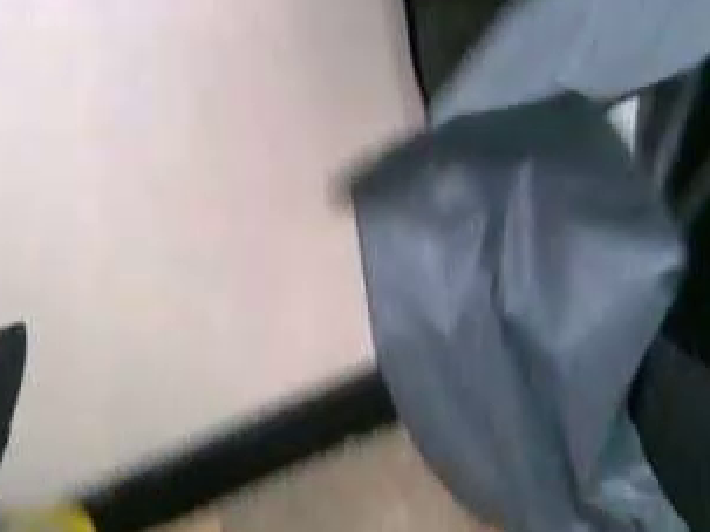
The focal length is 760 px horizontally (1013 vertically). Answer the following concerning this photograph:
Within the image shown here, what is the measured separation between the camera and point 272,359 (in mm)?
593

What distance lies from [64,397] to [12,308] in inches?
2.62

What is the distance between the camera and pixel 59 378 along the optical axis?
21.67 inches

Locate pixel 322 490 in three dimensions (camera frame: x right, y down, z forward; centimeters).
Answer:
(-2.8, 14.2, 63.0)

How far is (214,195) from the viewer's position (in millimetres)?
540

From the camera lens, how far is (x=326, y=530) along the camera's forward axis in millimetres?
597

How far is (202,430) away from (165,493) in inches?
2.03

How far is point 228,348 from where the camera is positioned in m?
0.58

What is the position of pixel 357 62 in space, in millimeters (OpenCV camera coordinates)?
(0, -105, 540)

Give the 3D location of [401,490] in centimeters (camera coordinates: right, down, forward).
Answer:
(3.7, 13.8, 62.0)

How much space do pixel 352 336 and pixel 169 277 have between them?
148 millimetres

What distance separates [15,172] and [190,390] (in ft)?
0.59

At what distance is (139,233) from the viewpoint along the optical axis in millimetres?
534

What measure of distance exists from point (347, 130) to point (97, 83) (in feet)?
0.58

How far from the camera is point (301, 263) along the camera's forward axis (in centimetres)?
57.3

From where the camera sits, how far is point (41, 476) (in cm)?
57.1

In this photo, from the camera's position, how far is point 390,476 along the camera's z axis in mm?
631

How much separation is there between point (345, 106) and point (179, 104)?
0.12m
